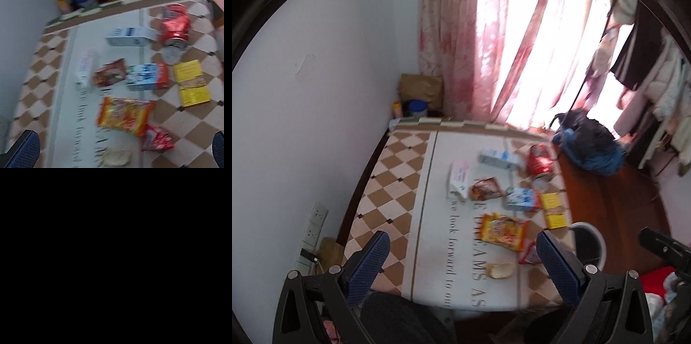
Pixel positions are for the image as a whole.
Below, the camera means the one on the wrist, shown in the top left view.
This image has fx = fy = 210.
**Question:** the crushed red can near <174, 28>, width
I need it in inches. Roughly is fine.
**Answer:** 3

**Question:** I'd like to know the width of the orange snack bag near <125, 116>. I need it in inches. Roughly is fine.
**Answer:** 3

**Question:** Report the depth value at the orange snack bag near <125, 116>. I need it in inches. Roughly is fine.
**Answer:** 17

